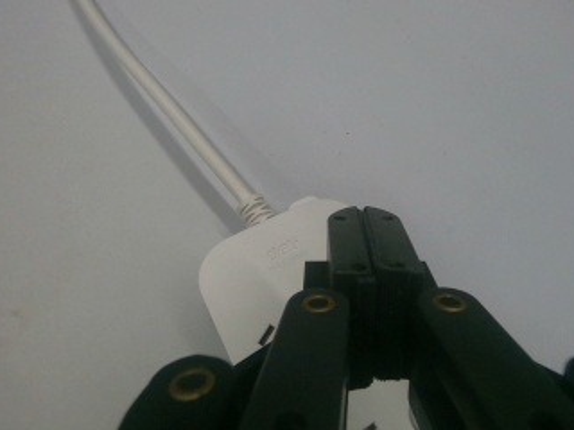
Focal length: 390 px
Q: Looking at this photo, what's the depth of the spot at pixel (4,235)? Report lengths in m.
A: Roughly 0.172 meters.
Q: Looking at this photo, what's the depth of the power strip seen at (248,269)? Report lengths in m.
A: Roughly 0.138 meters.
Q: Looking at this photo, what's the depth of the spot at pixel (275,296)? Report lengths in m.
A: Roughly 0.134 meters.
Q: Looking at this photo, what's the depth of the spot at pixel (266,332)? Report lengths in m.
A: Roughly 0.129 meters.
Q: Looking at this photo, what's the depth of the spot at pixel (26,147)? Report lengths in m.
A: Roughly 0.190 meters.
